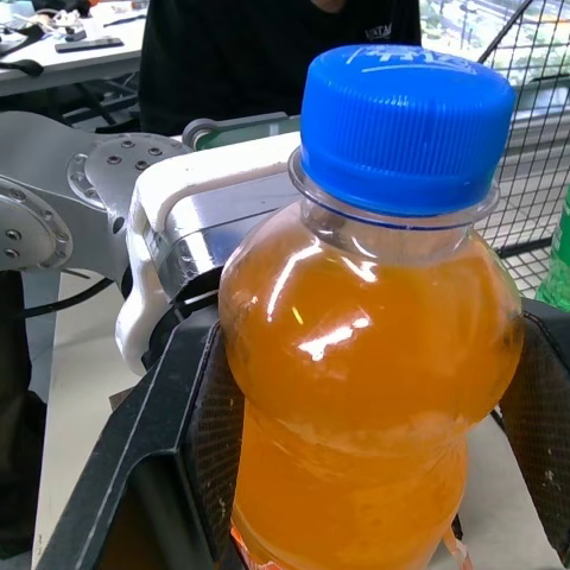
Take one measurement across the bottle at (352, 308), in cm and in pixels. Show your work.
Actual size ≈ 5.1 cm
Opposite edges: (220, 308), (520, 308)
Size in the image = 520 − 220 = 300 px
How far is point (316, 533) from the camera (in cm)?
10.6
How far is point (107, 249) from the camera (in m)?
0.198
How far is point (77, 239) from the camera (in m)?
0.198
